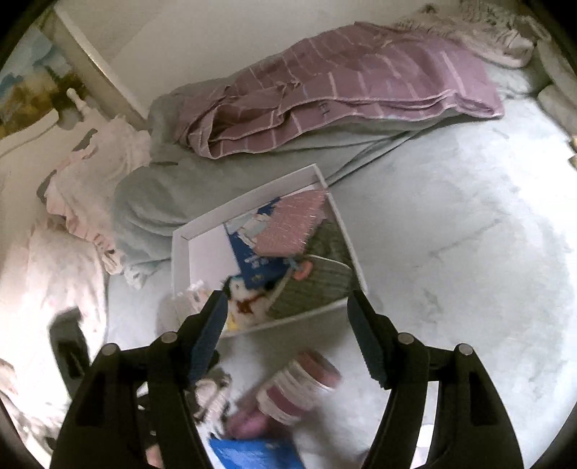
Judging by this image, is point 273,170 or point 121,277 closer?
point 273,170

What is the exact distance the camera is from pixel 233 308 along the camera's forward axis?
0.266m

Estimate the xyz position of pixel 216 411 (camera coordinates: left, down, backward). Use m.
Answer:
(0.092, 0.230, -0.217)

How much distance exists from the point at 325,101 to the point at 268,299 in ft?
0.876

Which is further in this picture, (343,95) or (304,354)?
(343,95)

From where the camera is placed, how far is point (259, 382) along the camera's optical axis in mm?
234

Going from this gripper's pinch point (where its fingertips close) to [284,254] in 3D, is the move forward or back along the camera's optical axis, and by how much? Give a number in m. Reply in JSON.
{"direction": "forward", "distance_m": 0.122}

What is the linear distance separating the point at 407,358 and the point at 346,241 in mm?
187

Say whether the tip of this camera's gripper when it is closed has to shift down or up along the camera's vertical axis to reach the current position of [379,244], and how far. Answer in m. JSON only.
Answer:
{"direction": "up", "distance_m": 0.029}

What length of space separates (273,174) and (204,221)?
0.472 feet

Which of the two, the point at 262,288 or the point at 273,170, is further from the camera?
the point at 273,170

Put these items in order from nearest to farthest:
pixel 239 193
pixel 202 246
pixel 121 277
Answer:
pixel 239 193 < pixel 202 246 < pixel 121 277

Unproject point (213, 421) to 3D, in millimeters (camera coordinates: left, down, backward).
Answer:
(99, 247, -211)

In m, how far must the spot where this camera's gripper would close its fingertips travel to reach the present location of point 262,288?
0.143

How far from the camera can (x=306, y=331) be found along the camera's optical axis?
0.812 feet

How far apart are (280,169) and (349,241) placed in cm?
15.0

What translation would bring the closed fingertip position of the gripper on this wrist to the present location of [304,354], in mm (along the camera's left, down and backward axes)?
(-16, 76, -64)

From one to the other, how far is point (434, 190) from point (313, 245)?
195mm

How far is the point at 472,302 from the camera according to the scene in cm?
17.2

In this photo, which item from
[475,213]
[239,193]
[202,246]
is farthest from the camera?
[202,246]

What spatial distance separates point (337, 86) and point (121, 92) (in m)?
1.172

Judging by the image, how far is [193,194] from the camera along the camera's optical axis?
333 mm

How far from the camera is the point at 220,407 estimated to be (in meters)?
0.220

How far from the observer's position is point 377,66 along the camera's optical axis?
25.7 centimetres

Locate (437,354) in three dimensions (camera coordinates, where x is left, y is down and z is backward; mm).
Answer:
(-61, 47, -65)

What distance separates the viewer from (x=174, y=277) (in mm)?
323

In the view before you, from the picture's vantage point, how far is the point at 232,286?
0.912ft
